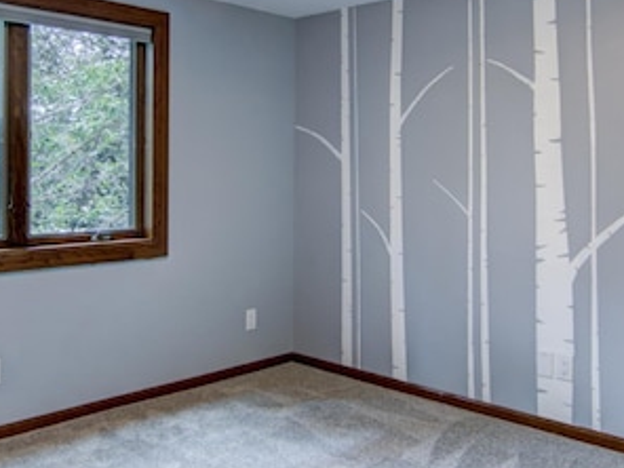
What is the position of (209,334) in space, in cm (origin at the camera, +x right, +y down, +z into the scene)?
(-61, 58, 419)

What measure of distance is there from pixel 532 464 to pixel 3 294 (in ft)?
8.01

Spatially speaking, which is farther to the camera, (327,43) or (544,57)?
(327,43)

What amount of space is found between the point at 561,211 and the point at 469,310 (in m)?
0.72

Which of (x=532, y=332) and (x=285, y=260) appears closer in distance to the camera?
(x=532, y=332)

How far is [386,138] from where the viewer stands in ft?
13.8

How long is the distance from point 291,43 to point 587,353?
2.49 metres

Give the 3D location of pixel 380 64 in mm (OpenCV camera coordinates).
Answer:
(389, -1000, 4201)

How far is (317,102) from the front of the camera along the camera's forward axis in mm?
4531

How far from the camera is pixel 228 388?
13.4ft

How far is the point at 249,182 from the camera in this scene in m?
4.38

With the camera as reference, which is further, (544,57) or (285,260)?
(285,260)

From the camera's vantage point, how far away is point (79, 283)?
3.48 m

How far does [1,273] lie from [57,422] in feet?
2.60

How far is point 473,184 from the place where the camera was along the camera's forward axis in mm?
3902

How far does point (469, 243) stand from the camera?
12.9 ft

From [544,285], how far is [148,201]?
2.07 meters

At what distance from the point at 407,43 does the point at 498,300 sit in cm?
149

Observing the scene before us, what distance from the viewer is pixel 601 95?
3.46 meters

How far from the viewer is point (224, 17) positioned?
413cm

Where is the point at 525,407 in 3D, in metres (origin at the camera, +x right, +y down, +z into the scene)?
(1.04, 0.85, 3.80)
